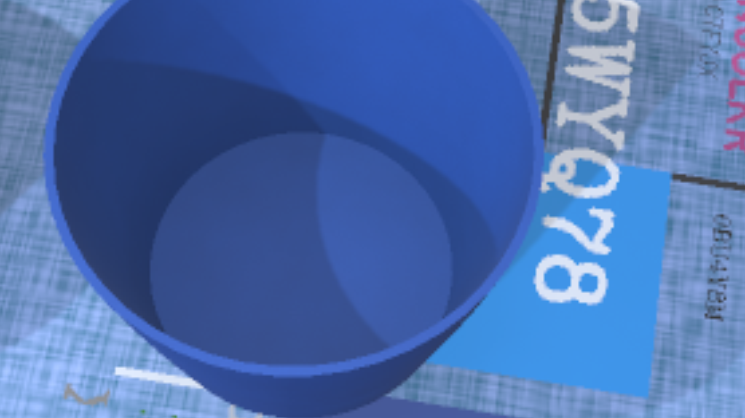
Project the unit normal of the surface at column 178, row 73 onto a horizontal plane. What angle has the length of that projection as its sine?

About 78 deg.

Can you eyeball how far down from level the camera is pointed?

About 64 deg.

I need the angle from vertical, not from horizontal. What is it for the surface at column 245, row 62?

About 12 deg.

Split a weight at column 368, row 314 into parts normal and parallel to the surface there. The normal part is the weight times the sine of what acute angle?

About 90 deg.

